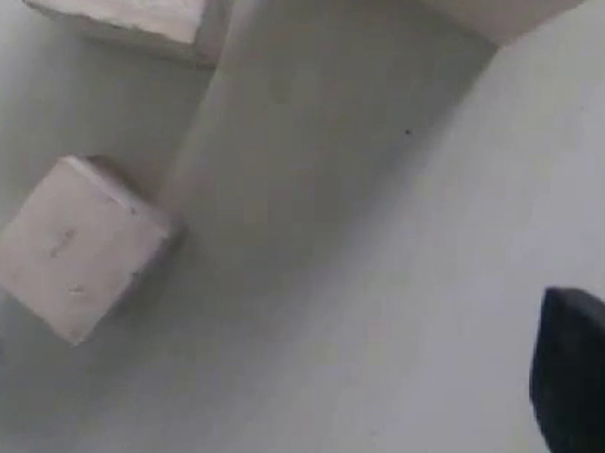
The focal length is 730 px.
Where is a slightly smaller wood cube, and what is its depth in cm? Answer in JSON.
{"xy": [81, 242], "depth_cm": 20.8}
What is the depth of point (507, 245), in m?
0.239
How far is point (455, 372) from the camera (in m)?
0.238
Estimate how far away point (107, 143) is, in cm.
24.8
